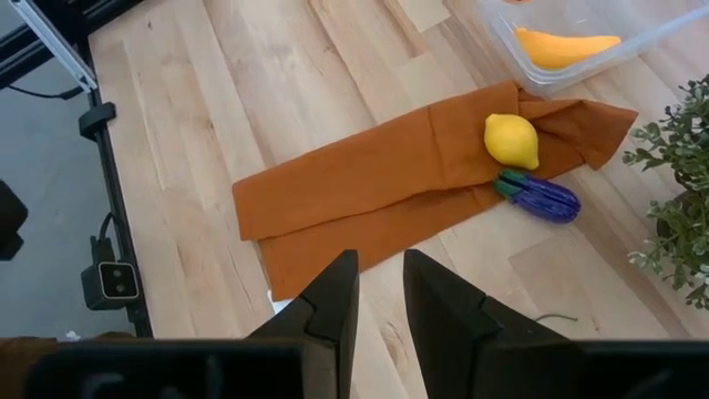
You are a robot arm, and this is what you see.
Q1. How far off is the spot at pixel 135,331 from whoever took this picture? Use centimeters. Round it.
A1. 40cm

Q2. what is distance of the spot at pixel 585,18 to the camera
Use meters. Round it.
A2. 0.37m

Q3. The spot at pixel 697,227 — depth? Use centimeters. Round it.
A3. 20cm

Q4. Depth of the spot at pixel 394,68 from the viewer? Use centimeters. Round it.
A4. 42cm

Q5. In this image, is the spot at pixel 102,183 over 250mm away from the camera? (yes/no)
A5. yes

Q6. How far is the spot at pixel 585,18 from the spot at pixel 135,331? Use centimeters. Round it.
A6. 60cm

